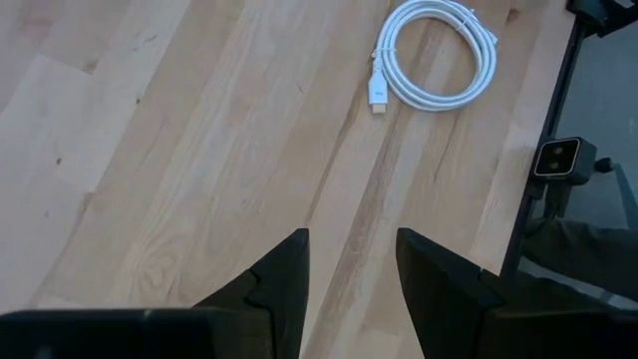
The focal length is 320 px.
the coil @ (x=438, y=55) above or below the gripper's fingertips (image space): Above.
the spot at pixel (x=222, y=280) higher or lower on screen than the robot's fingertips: Lower.
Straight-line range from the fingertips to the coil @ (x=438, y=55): 33.1 centimetres.
